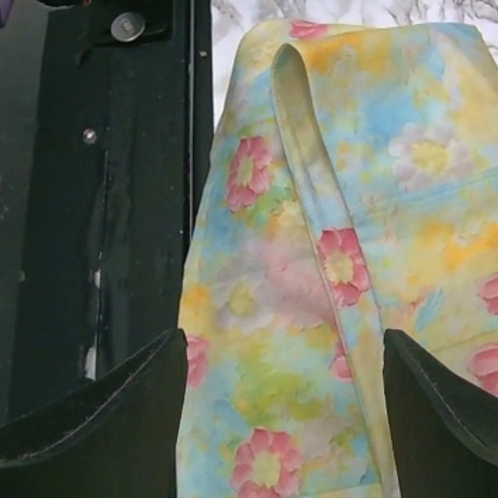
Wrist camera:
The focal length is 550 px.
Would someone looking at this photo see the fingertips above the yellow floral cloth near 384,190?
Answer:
no
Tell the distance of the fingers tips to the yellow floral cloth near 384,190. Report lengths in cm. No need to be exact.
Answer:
20
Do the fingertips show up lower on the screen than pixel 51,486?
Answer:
no
